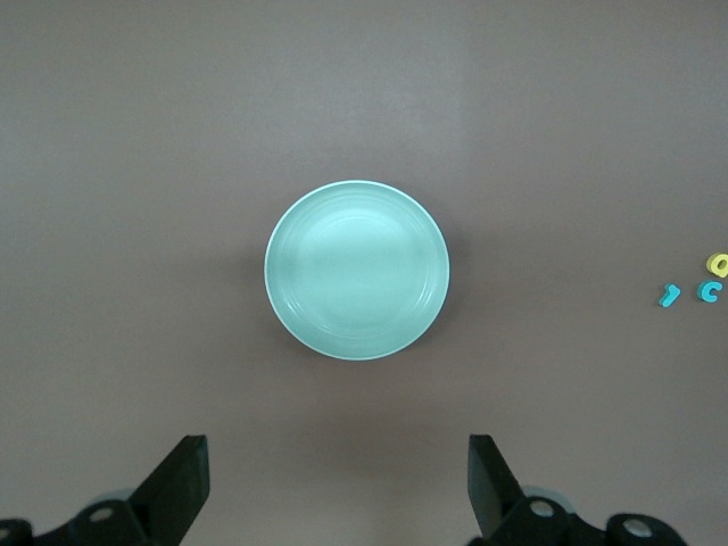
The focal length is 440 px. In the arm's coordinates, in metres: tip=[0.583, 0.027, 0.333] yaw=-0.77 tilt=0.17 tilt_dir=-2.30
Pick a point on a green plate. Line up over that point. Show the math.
Green plate: at (357, 264)
Where the gripper would land: (355, 255)
Gap right in the image: about 0.003 m
Gap up in the image: about -0.010 m
Image right, in the arm's axes = (cos(yaw), sin(yaw)) = (cos(-0.77), sin(-0.77)) = (0.718, -0.696)
Image up, in the arm's axes = (-sin(yaw), cos(yaw)) = (0.696, 0.718)
Move = gap right * image right + gap up * image up = 0.003 * (0.718, -0.696) + (-0.010) * (0.696, 0.718) = (-0.005, -0.009) m
Goal = tip + move = (0.583, 0.027) + (-0.005, -0.009) = (0.578, 0.018) m
Distance to move = sqrt((-0.005)^2 + (-0.009)^2) = 0.010 m
Lined up already (within 0.02 m)? 0.010 < 0.02, so yes
